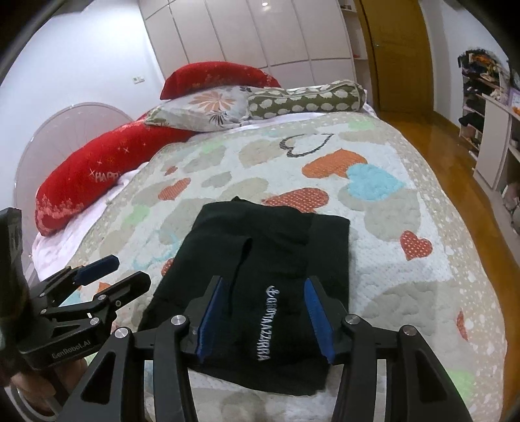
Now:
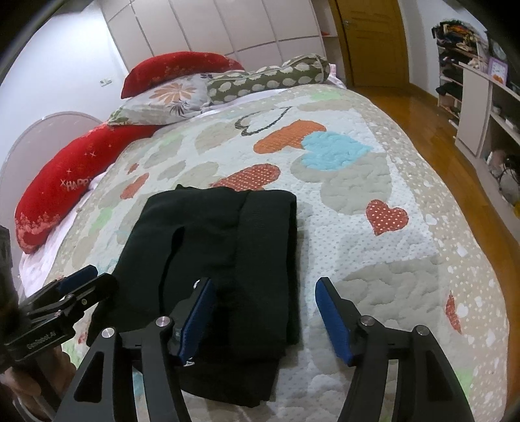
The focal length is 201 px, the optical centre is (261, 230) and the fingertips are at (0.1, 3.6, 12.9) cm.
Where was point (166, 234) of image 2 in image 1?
[233, 243]
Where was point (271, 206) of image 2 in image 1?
[333, 229]
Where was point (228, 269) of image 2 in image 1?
[298, 279]
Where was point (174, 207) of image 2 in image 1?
[237, 218]
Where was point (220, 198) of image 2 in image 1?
[289, 216]
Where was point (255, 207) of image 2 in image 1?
[320, 228]
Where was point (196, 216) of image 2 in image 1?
[263, 230]
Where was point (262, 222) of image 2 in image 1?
[327, 242]
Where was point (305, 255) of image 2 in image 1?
[352, 272]
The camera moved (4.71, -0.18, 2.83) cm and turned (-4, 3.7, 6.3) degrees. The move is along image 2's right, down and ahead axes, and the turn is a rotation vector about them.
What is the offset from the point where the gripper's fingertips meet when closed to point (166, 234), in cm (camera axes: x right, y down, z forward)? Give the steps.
In image 1: (233, 243)
Lens distortion: too large to triangulate
Depth ≈ 16.9 cm
Right of the camera ≈ -8.6 cm
Down from the camera ≈ 0.3 cm
From the fingertips = (right, down, depth) − fingertips = (-8.6, 0.3, 16.9) − (0.1, 3.6, 12.9) = (-8.7, -3.3, 4.0) cm
Between the fingers? no
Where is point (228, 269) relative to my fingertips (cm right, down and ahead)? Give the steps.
In image 1: (298, 279)
Lens distortion: small
Without the rotation = (298, 279) rotated by (4, -3.7, -6.3) degrees = (289, 260)
Disparity in x = 289 − 228 = 61 px
Pixels from centre = 289 − 261 = 28 px
Depth = (focal length × move right − pixels from centre × move ahead) / disparity = (201 × 4.71 − 28 × 2.83) / 61 = (946.71 − 79.24) / 61 = 867.47 / 61 = 14.2 cm
Right of the camera = (x − centre x) × depth / focal length = (228 − 261) × 14.2 / 201 = -2.3 cm
Down from the camera = (y − centre y) × depth / focal length = (269 − 230) × 14.2 / 201 = 2.8 cm
From the fingertips = (right, down, depth) − fingertips = (-2.3, 2.8, 14.2) − (0.1, 3.6, 12.9) = (-2.4, -0.8, 1.3) cm
Between the fingers? maybe
